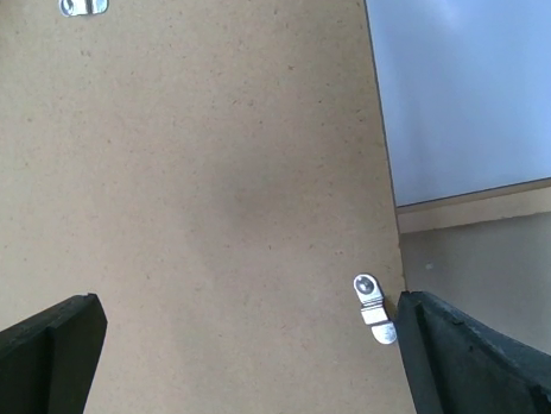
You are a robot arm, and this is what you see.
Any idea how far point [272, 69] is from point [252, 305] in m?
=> The direct distance between point [272, 69] and point [252, 305] works out to 0.077 m.
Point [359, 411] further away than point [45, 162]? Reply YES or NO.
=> NO
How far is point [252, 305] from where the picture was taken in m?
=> Judging by eye, point [252, 305] is 0.173 m from the camera.
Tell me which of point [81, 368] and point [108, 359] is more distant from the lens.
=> Comparing point [108, 359] and point [81, 368], the more distant object is point [108, 359].
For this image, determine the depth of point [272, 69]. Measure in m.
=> The distance between the lens and point [272, 69] is 0.148 m.
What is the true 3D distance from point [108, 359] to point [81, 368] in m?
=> A straight line from point [108, 359] to point [81, 368] would be 0.094 m long.
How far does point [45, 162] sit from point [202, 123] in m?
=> Taking depth into account, point [202, 123] and point [45, 162] are 0.081 m apart.
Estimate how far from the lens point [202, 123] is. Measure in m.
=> Point [202, 123] has a depth from the camera of 0.164 m.
